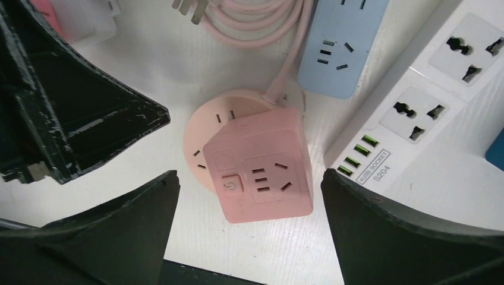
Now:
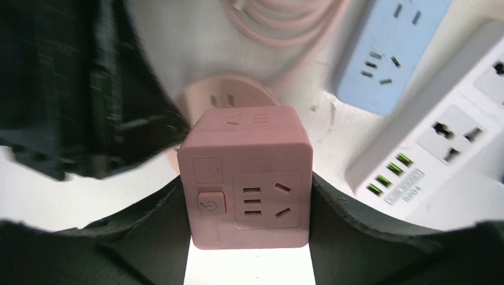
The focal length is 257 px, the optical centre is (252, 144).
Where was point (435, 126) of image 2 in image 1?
[395, 106]
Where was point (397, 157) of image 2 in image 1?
[363, 139]
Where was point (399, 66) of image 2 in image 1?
[352, 50]
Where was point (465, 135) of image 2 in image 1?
[429, 113]
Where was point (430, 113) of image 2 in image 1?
[389, 94]
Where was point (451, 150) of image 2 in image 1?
[415, 128]
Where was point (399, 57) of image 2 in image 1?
[351, 42]
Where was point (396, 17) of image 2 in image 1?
[343, 5]
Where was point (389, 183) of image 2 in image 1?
[359, 164]
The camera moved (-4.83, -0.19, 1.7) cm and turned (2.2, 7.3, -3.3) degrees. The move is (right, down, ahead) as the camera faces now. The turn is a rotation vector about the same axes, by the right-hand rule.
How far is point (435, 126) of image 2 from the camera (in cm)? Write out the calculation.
In image 1: (395, 106)
Lens distortion: small
Without the rotation = (395, 106) rotated by (-2.2, -7.3, 3.3) degrees = (356, 125)
Shift in x = 356 - 435 = -79 px
Pixels from centre = 356 - 252 = 104 px
Depth = (focal length · move right - pixels from centre · move ahead) / shift = (257 · (-4.83) - 104 · 1.7) / (-79) = (-1241.31 - 176.8) / (-79) = -1418.11 / (-79) = 18.0 cm
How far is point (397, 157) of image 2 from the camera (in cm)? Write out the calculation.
In image 1: (363, 139)
Lens distortion: small
Without the rotation = (363, 139) rotated by (-2.2, -7.3, 3.3) degrees = (326, 154)
Shift in x = 326 - 397 = -71 px
Pixels from centre = 326 - 252 = 74 px
Depth = (focal length · move right - pixels from centre · move ahead) / shift = (257 · (-4.83) - 74 · 1.7) / (-71) = (-1241.31 - 125.8) / (-71) = -1367.11 / (-71) = 19.3 cm
